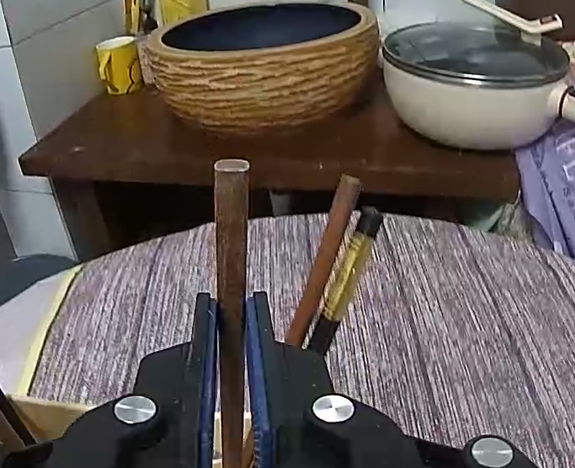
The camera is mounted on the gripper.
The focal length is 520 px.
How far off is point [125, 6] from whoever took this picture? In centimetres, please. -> approx. 101.4 cm
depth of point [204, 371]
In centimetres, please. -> approx. 9.4 cm
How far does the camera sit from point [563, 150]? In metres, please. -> approx. 0.630 m
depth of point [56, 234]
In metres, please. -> approx. 0.976 m
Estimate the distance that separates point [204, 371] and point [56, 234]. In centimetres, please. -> approx. 98.9 cm
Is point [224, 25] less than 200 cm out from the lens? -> yes
